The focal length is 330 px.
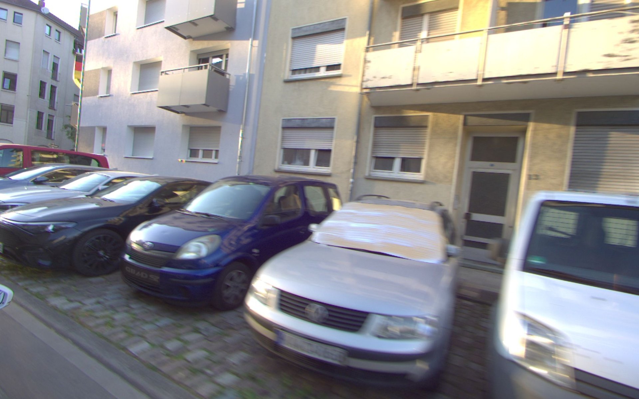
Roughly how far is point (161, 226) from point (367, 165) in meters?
6.07

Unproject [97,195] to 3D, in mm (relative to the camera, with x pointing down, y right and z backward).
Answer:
(-237, -4077, -5988)

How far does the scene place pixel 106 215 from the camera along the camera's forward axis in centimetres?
471

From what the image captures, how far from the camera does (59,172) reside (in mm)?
8901

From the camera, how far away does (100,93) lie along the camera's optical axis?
16.3 m

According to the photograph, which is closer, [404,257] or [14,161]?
[404,257]

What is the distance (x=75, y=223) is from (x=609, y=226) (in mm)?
6187

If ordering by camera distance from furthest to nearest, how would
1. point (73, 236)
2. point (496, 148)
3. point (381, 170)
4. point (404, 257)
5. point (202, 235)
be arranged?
point (381, 170), point (496, 148), point (73, 236), point (202, 235), point (404, 257)

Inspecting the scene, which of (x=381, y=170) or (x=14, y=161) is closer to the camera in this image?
(x=381, y=170)

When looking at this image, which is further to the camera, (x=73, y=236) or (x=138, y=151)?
(x=138, y=151)

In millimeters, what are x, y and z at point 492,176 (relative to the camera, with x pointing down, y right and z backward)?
(-758, 4193, -8023)

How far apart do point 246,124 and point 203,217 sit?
7369mm

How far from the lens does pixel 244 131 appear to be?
11.1 metres

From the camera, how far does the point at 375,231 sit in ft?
11.5

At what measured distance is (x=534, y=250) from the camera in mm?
2885

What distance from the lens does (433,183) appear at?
8.14m

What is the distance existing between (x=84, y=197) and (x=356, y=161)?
620 centimetres

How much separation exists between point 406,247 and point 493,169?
5.97 metres

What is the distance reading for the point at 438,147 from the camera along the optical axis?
8054 millimetres

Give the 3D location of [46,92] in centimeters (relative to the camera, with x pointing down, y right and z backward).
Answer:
(-1325, -3265, -3906)

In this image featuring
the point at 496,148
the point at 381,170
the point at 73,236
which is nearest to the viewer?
the point at 73,236

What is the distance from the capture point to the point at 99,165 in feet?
37.6

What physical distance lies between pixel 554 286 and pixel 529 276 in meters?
0.18
